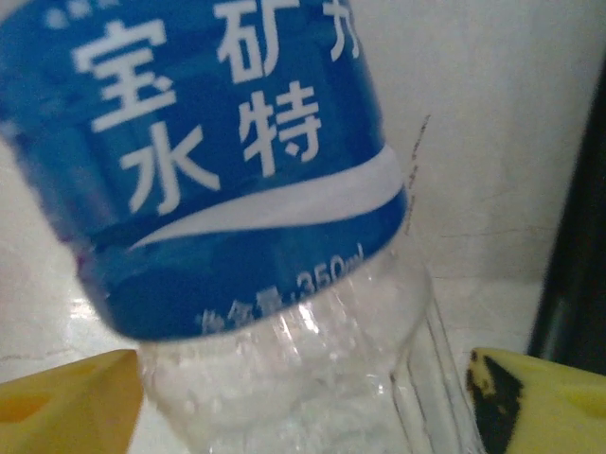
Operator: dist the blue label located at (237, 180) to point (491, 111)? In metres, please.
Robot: 0.083m
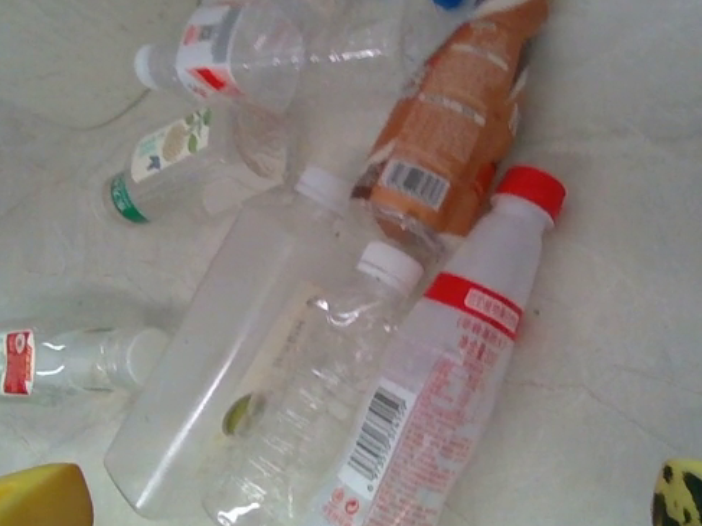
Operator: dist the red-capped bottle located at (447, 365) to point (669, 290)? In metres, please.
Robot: 0.102m
